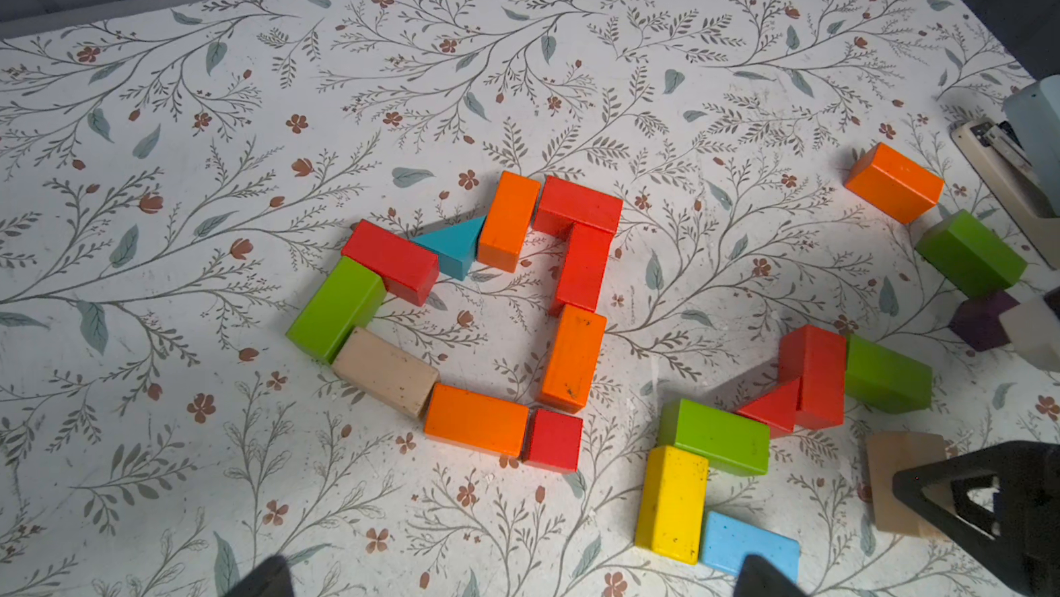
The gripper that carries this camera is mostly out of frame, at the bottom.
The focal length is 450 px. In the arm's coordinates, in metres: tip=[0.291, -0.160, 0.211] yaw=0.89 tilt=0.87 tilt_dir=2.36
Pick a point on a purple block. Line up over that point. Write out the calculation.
Purple block: pixel (976, 325)
Going straight down, the gripper lands at: (477, 540)
Error right in the image ≈ 0.377 m
Error up in the image ≈ 0.135 m
Image right, in the arm's axes = (cos(yaw), sin(yaw)) = (cos(0.89), sin(0.89)) = (0.629, 0.777)
Image up, in the arm's axes = (-sin(yaw), cos(yaw)) = (-0.777, 0.629)
Move = error right × image right + error up × image up = 0.377 × (0.629, 0.777) + 0.135 × (-0.777, 0.629) = (0.132, 0.378) m
Target = tip + move = (0.291, -0.160) + (0.132, 0.378) = (0.423, 0.218) m
Distance to move = √(0.132² + 0.378²) = 0.400 m
Already lined up (within 0.02 m)? 0.400 ≥ 0.02, so no
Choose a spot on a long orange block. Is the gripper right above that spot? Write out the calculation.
Long orange block: pixel (509, 215)
Going straight down, the gripper lands at: (477, 540)
Error right in the image ≈ 0.017 m
Error up in the image ≈ 0.195 m
Image right, in the arm's axes = (cos(yaw), sin(yaw)) = (cos(0.89), sin(0.89)) = (0.629, 0.777)
Image up, in the arm's axes = (-sin(yaw), cos(yaw)) = (-0.777, 0.629)
Move = error right × image right + error up × image up = 0.017 × (0.629, 0.777) + 0.195 × (-0.777, 0.629) = (-0.141, 0.136) m
Target = tip + move = (0.291, -0.160) + (-0.141, 0.136) = (0.150, -0.024) m
Distance to move = √((-0.141)² + 0.136²) = 0.196 m
Lined up (within 0.02 m)? 0.196 ≥ 0.02, so no
